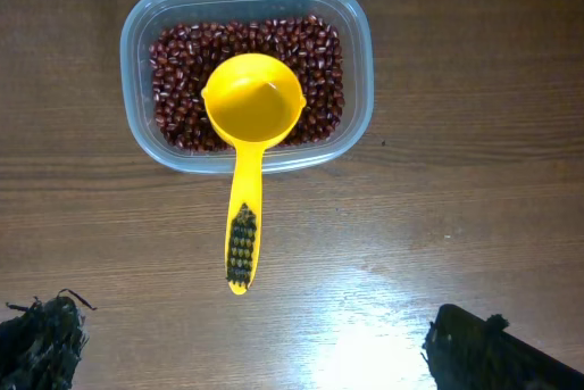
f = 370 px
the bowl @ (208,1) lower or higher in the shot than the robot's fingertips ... Higher
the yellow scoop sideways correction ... 0.5 centimeters left
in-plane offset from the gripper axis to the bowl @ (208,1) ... 3.4 centimeters left and 8.0 centimeters up
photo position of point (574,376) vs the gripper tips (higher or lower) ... Lower
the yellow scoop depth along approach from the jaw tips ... 18.1 centimeters
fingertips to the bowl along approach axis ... 19.0 centimeters
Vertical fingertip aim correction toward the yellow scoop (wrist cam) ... Up
